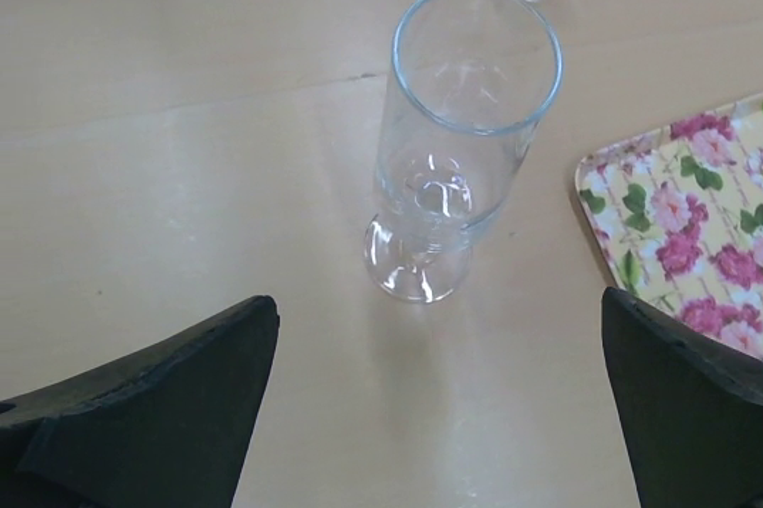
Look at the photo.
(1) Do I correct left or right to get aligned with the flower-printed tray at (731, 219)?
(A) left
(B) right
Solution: B
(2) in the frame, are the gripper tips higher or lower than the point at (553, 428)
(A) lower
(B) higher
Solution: B
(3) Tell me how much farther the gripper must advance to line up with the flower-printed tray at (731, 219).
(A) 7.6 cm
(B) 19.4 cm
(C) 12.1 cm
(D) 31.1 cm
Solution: B
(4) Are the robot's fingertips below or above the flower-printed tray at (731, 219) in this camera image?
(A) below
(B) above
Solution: A
